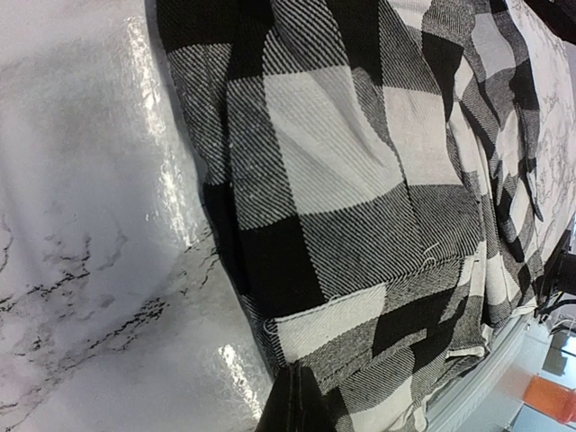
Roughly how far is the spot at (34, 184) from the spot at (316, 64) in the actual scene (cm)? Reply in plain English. The direct distance between the spot at (34, 184) and the spot at (316, 64) works out to 8.7 centimetres.
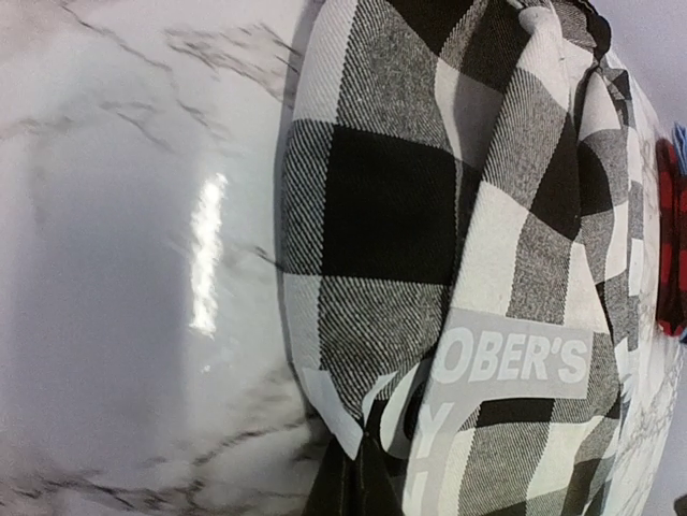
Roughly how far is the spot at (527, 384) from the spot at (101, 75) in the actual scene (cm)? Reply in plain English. The direct distance between the spot at (527, 384) and the spot at (101, 75) works out to 14.7 centimetres.
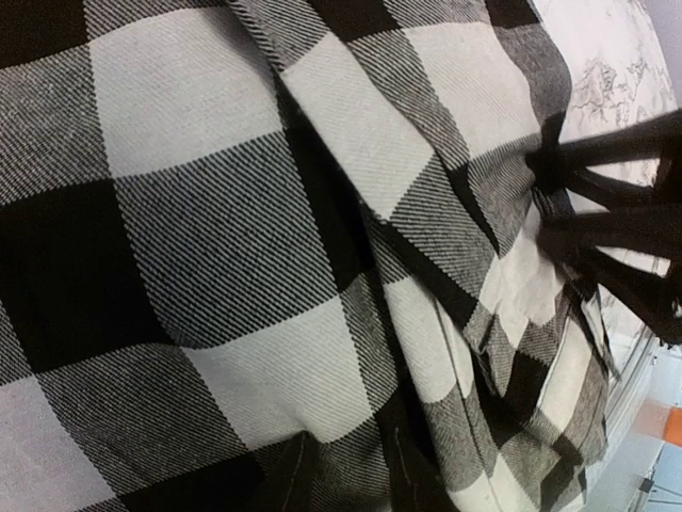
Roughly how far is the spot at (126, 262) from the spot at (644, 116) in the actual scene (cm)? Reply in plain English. The direct distance between the spot at (126, 262) and the spot at (644, 116) works out to 37.3 centimetres.
